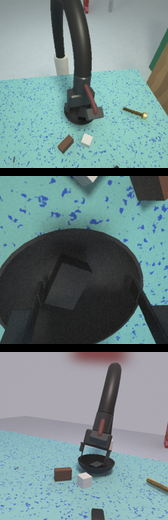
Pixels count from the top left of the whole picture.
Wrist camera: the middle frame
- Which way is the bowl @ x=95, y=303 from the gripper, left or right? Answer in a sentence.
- Relative to the end effector, the bowl @ x=95, y=303 falls on the right.
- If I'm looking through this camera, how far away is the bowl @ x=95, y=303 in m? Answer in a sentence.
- As far as I can tell, the bowl @ x=95, y=303 is 0.176m from the camera.
